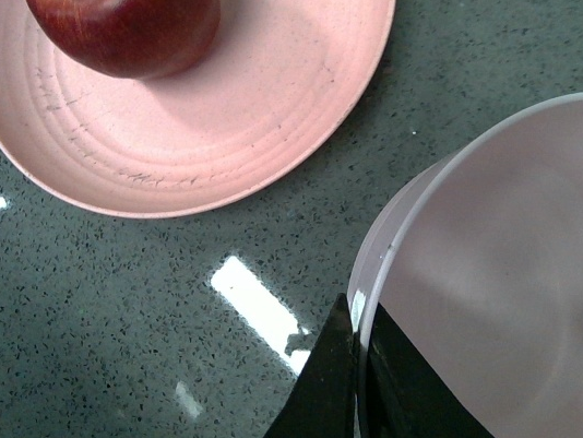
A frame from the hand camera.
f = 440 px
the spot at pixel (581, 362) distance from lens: 14.7 centimetres.
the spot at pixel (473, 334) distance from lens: 15.1 centimetres.
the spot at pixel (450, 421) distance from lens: 6.4 centimetres.
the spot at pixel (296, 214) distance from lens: 21.9 centimetres.
